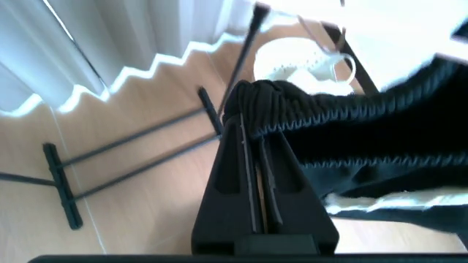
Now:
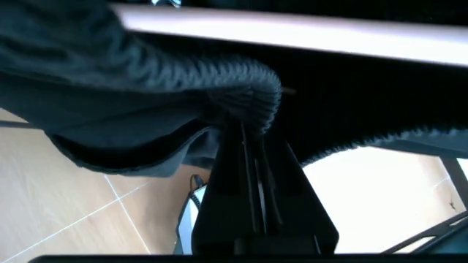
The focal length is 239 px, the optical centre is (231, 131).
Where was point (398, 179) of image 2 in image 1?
[414, 249]
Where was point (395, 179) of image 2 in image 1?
[410, 248]
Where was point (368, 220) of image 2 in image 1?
out of view
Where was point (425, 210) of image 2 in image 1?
out of view
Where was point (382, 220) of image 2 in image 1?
out of view
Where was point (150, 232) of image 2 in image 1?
out of view
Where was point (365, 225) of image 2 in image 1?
out of view
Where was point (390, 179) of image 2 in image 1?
[405, 248]
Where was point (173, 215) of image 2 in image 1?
out of view
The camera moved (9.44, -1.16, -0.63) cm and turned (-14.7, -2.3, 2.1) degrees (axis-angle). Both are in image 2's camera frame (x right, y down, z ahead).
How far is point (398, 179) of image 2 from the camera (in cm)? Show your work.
Same point in image 1: (414, 249)
Lens distortion: small
With the camera's turn undone = (414, 249) rotated by (14.7, 2.3, -2.1) degrees = (416, 176)
Shift in x = 416 − 398 = 18 px
Pixels from centre = 416 − 231 = 185 px
Depth = (focal length × move right − pixels from centre × move ahead) / shift = (239 × 9.44 − 185 × (-0.63)) / 18 = (2256.16 − (-116.55)) / 18 = 2372.71 / 18 = 131.8 cm
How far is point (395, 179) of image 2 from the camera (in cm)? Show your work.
Same point in image 1: (410, 248)
Lens distortion: small
With the camera's turn undone = (410, 248) rotated by (14.7, 2.3, -2.1) degrees = (413, 175)
Shift in x = 413 − 395 = 18 px
Pixels from centre = 413 − 231 = 182 px
Depth = (focal length × move right − pixels from centre × move ahead) / shift = (239 × 9.44 − 182 × (-0.63)) / 18 = (2256.16 − (-114.66)) / 18 = 2370.82 / 18 = 131.7 cm
